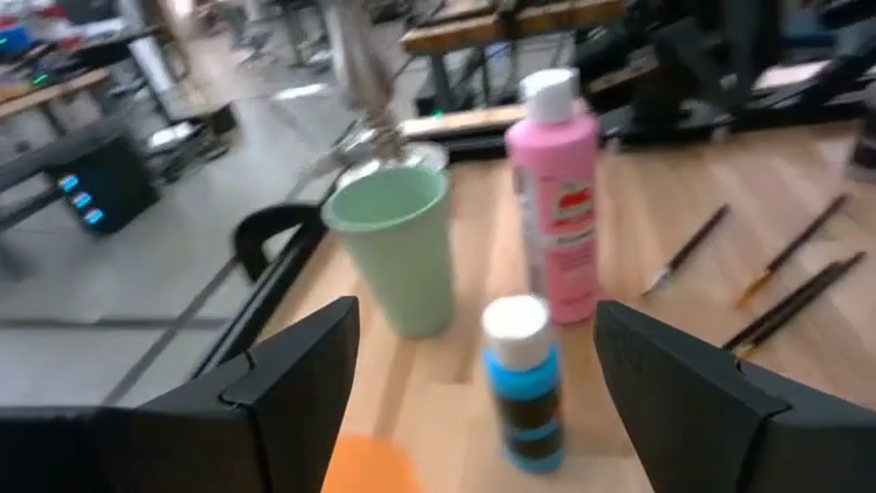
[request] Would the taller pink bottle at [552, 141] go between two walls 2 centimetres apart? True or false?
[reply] False
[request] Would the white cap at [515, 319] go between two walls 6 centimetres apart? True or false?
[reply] True
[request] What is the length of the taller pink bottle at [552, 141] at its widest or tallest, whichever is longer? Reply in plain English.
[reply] I'd say 16 centimetres.
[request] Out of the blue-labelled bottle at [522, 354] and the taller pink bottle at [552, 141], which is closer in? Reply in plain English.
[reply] The nearer one is the blue-labelled bottle.
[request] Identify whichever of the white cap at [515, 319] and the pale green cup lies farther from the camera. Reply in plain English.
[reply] The pale green cup is farther.
